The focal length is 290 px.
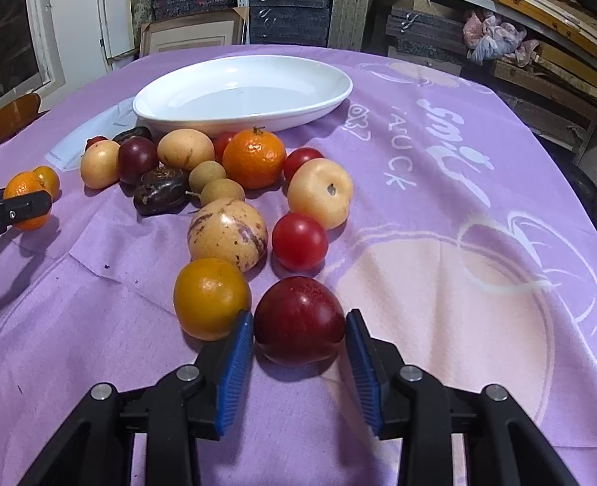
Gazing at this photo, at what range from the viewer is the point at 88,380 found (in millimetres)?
113

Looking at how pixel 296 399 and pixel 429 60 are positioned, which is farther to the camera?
pixel 429 60

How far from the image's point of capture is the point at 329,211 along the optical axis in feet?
0.568

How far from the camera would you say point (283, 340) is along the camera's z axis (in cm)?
11.1

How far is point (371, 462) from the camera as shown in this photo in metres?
0.098

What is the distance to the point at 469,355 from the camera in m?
0.132

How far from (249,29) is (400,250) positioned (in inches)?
59.25

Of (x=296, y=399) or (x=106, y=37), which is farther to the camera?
(x=106, y=37)

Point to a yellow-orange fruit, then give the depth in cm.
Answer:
(211,297), 12.0 cm

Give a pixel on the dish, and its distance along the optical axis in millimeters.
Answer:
(322,103), 243 millimeters

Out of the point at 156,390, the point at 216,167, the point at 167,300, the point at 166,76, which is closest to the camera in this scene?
the point at 156,390

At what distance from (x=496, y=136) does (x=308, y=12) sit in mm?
1210

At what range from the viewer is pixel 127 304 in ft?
0.481

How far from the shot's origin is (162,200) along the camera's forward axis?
7.34 inches

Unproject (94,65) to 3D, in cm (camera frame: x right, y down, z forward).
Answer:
(-107.2, -93.8, 104.6)

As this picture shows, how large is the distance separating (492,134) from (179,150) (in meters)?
0.398

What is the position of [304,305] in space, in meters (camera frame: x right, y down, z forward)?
(0.002, 0.024, 0.111)

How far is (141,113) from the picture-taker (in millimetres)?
243

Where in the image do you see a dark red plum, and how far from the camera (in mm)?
(299, 319), 110 mm

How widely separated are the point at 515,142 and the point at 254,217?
0.408 m
